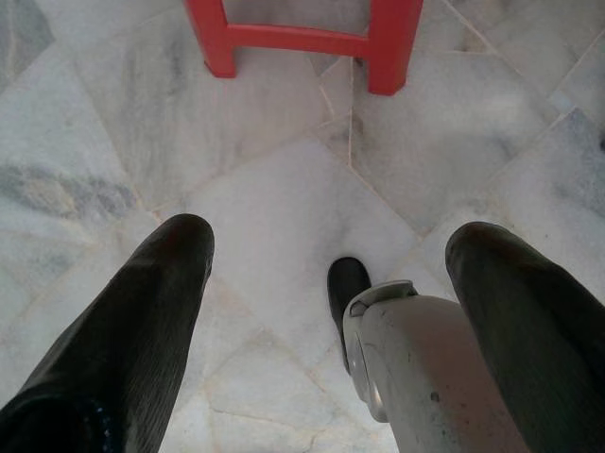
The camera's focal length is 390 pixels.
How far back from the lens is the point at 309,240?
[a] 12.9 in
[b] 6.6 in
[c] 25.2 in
c
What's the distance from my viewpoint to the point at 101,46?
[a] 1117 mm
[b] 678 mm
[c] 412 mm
b
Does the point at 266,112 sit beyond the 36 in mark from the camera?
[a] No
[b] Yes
a
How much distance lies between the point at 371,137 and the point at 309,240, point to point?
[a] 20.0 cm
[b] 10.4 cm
a
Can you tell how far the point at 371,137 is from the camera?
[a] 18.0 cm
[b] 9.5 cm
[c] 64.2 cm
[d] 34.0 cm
c
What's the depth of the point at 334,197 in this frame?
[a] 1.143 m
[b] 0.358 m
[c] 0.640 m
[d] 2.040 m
c
